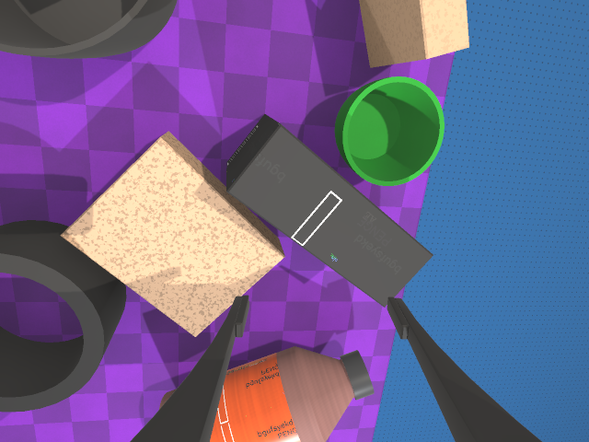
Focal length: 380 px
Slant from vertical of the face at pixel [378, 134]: 90 deg
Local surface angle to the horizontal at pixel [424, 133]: 83 deg
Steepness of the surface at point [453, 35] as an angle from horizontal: 0 deg
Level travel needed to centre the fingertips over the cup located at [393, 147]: 7.8 cm
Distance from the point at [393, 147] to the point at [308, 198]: 9.6 cm
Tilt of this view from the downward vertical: 21 deg
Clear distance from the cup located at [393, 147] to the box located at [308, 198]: 0.7 cm
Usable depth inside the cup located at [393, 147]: 3.6 cm
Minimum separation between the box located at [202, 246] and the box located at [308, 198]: 1.1 cm
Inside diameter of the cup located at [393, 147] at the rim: 5.1 cm
